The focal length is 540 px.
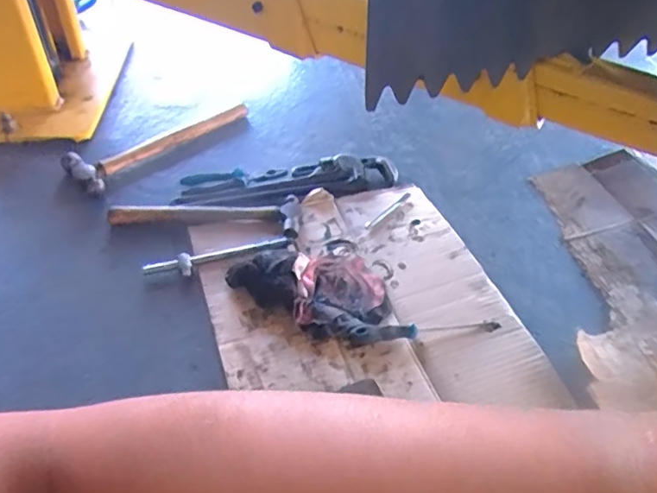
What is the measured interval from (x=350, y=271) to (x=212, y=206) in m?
0.287

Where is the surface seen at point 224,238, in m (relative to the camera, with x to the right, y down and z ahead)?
(-0.178, -0.013, 0.918)

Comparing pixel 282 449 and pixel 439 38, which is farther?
pixel 439 38

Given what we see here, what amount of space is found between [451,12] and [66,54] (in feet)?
3.860

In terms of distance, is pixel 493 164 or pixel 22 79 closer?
pixel 493 164

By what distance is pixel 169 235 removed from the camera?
917 millimetres

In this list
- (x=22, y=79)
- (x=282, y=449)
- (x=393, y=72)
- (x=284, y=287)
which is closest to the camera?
(x=282, y=449)

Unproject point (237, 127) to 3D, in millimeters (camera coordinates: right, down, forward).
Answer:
(-196, -257, 1168)

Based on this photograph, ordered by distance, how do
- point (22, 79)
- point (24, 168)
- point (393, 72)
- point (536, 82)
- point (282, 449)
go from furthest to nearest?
point (22, 79), point (24, 168), point (536, 82), point (393, 72), point (282, 449)

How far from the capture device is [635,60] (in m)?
0.624

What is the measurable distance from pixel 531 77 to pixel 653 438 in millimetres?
488

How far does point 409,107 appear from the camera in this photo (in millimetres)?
1319

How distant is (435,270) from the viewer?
88.6cm

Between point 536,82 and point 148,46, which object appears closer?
point 536,82

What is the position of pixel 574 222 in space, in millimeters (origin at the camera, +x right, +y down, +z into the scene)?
(448, -44, 1008)

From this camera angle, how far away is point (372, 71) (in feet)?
1.615

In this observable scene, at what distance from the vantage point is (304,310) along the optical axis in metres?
0.797

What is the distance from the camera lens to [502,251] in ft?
3.135

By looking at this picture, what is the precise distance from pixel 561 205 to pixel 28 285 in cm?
94.4

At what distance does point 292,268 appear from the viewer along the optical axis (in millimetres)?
825

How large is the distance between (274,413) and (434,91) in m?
0.412

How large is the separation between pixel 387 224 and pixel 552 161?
1.401ft

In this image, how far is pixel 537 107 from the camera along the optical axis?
23.57 inches
